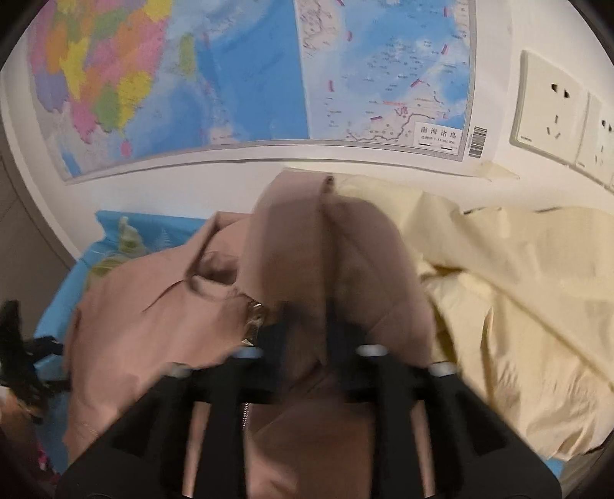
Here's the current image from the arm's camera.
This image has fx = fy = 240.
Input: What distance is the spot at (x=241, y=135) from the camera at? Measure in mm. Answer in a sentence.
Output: The z-distance from the camera to the spot at (x=241, y=135) is 188 mm.
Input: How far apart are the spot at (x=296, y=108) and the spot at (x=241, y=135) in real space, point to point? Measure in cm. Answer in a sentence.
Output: The actual distance between the spot at (x=296, y=108) and the spot at (x=241, y=135) is close to 5.8 cm.
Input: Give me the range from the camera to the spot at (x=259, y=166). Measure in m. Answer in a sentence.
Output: From the lens, the spot at (x=259, y=166) is about 0.208 m away.
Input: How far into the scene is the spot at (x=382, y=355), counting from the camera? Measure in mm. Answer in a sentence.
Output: In camera coordinates, the spot at (x=382, y=355) has a depth of 78 mm.
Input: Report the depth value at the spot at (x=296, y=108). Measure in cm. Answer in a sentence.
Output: In camera coordinates, the spot at (x=296, y=108) has a depth of 15.9 cm.
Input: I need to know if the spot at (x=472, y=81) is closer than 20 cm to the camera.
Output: Yes
